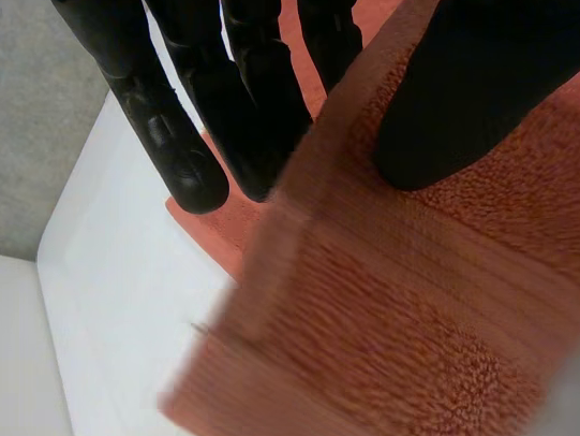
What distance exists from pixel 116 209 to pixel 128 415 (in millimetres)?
221

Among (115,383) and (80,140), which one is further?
(80,140)

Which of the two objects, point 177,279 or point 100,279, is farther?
point 100,279

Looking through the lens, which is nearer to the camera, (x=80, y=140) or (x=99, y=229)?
(x=99, y=229)

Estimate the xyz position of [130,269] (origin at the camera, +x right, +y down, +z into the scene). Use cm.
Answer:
(-14.8, 4.7, 39.9)

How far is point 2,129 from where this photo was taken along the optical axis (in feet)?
1.941

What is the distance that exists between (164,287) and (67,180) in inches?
16.16

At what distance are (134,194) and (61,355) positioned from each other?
18.9cm

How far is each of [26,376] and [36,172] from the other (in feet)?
1.057

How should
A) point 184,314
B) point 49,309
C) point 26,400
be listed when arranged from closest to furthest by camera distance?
1. point 184,314
2. point 26,400
3. point 49,309

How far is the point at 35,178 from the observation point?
2.086ft

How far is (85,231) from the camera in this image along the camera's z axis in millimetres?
524

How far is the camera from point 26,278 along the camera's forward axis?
603 millimetres

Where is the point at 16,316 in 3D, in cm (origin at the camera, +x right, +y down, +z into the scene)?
(-32.2, 11.6, 51.3)

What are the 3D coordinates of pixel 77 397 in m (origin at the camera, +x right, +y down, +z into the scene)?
(-0.196, 0.166, 0.402)

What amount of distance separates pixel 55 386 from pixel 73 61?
43.3cm

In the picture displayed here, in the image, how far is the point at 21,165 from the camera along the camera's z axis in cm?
61.9

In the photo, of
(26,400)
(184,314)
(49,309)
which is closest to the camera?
(184,314)

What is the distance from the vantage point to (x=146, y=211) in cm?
41.0

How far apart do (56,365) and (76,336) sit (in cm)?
4.5

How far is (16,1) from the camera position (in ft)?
1.801

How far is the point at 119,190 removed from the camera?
18.75 inches

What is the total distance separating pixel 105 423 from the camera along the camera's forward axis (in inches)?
13.81
